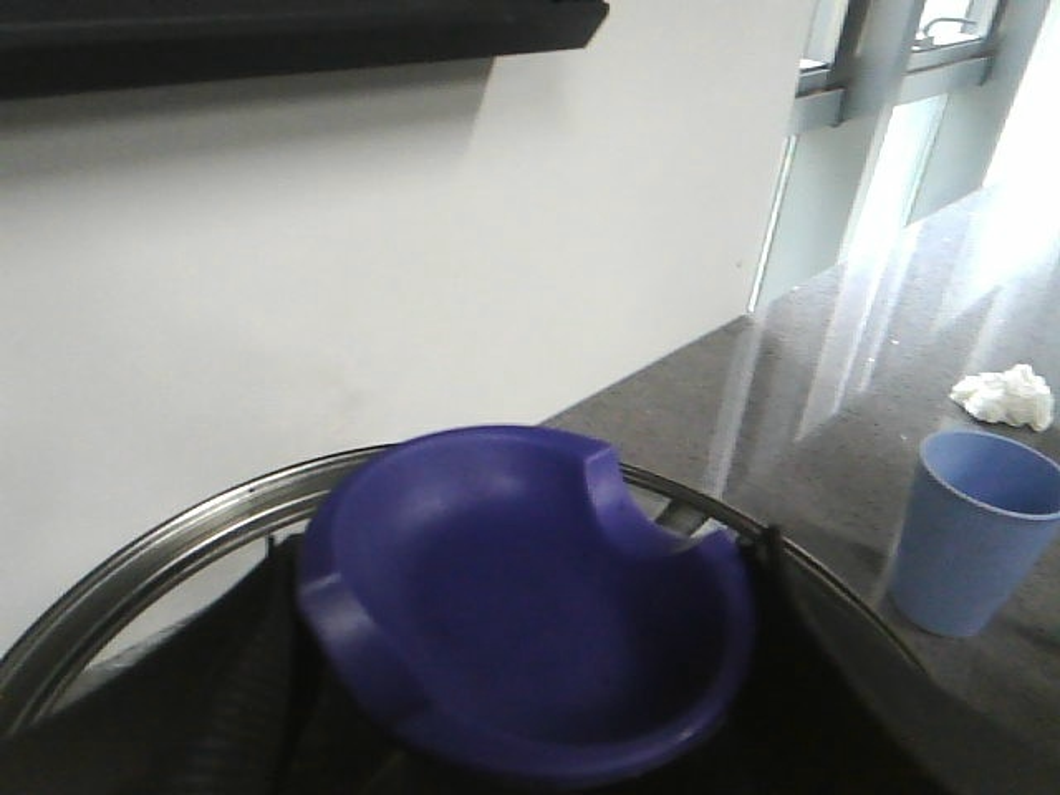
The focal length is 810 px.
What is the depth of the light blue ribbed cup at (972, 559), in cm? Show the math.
Actual size: about 11.6 cm
Edges: (955, 634), (1001, 436)
Size in pixels = sqrt((1001 - 955)^2 + (634 - 436)^2) = 203 px
Distance from the camera = focal length * actual size / size in pixels = 810 * 11.6 / 203 = 46.3 cm
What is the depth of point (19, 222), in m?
0.33
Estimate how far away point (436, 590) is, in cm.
10.5
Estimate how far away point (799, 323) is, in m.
0.81
